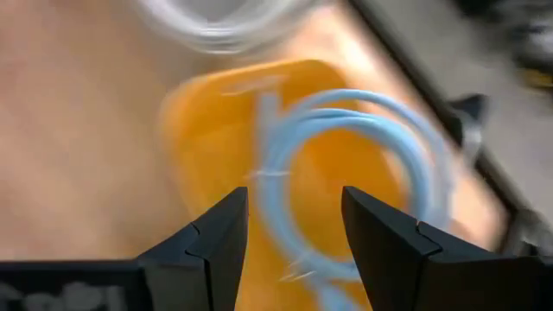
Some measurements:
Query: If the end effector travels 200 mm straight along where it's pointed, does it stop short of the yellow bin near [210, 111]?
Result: no
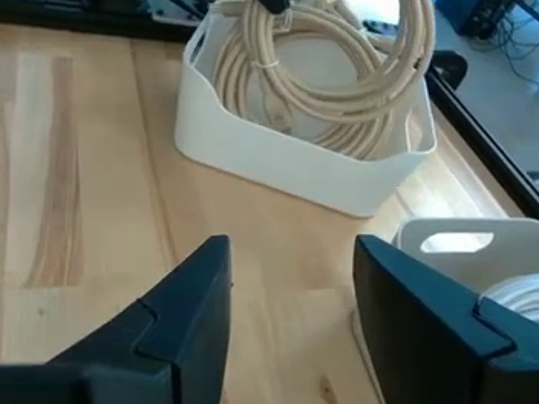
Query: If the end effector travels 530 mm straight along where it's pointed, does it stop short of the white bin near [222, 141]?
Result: no
